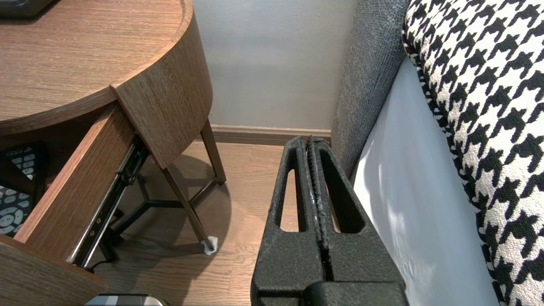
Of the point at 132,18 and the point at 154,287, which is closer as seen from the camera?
the point at 132,18

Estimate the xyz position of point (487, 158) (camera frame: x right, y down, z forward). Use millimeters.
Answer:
(123, 2, 156)

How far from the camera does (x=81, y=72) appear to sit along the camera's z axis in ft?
0.925

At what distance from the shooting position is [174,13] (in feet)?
1.133

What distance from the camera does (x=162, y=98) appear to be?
11.94 inches

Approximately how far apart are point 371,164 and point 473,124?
8.59 inches

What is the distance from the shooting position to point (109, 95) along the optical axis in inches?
10.38

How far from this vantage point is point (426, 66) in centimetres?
22.4

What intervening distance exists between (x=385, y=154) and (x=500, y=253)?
0.191 metres

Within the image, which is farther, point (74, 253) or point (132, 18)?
point (132, 18)

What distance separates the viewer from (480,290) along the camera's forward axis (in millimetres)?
181

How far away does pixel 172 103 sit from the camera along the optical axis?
1.047 feet

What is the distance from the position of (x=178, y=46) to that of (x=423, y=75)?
0.248 meters

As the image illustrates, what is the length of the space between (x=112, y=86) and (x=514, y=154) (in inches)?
12.13

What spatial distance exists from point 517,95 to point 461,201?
0.086 metres

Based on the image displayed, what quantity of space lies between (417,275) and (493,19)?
0.210 m

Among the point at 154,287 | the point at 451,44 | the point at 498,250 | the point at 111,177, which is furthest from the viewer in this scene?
the point at 154,287

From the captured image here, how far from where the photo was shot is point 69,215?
8.98 inches

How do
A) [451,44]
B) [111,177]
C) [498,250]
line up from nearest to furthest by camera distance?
[498,250]
[451,44]
[111,177]

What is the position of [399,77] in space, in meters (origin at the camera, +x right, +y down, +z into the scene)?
(0.155, -0.094, 0.335)

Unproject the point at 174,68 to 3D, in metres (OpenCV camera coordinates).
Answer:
(-0.110, -0.095, 0.302)

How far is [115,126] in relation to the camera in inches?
10.73

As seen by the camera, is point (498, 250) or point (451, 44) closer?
point (498, 250)
